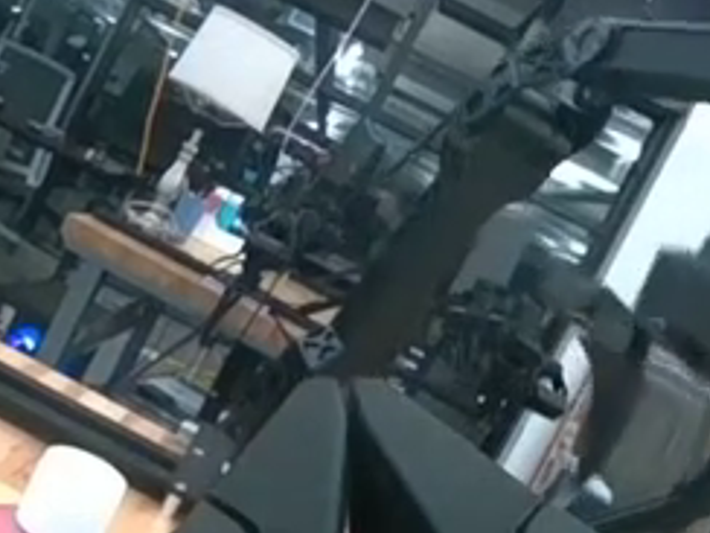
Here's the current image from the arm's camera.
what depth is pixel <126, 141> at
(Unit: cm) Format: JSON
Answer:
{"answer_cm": 361.2}
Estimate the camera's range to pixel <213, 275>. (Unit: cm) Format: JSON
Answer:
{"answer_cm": 204.0}
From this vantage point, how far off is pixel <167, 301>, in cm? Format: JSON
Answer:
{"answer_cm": 192.7}
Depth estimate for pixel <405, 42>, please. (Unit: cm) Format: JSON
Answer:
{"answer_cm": 385.6}
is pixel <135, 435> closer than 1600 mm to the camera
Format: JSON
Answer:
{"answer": true}
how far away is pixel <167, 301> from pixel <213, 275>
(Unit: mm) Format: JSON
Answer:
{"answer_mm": 148}
